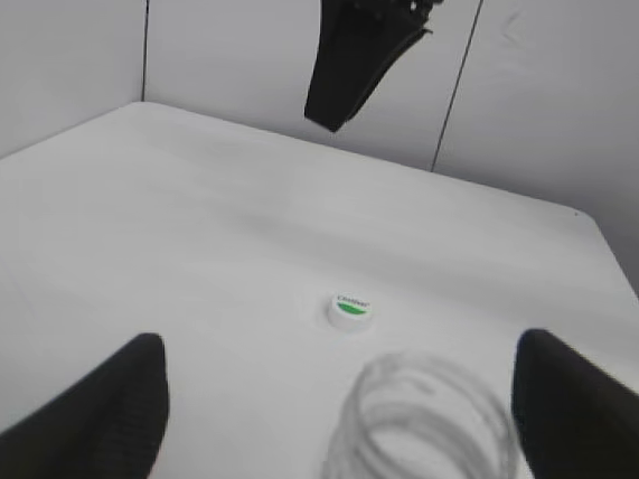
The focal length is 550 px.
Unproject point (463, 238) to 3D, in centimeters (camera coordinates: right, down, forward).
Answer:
(12.9, -0.1, 49.1)

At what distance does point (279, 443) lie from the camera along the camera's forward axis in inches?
10.83

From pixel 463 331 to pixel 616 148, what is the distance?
38.5cm

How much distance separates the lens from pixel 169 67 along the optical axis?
0.695m

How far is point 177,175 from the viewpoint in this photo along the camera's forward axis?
1.591 ft

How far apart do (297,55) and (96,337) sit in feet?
1.487

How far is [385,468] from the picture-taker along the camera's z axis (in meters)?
0.276

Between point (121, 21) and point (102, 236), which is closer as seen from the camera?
point (102, 236)

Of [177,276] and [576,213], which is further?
[576,213]

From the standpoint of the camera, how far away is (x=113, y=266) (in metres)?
0.360

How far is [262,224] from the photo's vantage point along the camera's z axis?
440 millimetres

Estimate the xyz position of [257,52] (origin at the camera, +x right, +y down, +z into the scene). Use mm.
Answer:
(-75, -229, 664)

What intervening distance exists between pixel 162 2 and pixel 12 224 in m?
0.398

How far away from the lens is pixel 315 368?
1.055 ft

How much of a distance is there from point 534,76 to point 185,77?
0.422 meters

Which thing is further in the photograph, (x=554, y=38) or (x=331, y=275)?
(x=554, y=38)

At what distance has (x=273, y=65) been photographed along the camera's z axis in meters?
0.666

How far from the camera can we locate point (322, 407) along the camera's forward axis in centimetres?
30.0

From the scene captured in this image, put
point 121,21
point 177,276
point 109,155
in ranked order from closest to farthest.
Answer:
point 177,276 → point 109,155 → point 121,21

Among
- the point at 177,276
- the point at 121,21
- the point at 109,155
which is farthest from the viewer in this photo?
the point at 121,21

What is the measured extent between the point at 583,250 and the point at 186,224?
1.168 ft

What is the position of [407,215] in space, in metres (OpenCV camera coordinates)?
(0.083, -0.023, 0.513)

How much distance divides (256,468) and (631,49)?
56.9cm
